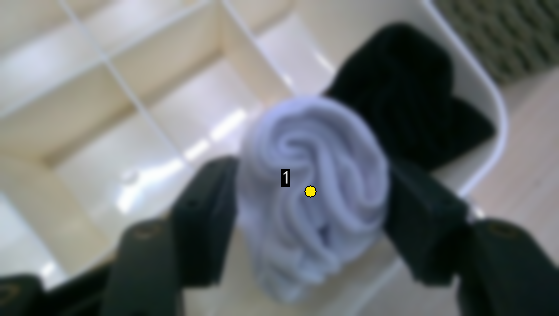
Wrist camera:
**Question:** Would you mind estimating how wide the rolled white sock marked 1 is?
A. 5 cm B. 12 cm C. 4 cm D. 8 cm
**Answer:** A. 5 cm

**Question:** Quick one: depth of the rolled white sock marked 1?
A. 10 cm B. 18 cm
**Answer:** A. 10 cm

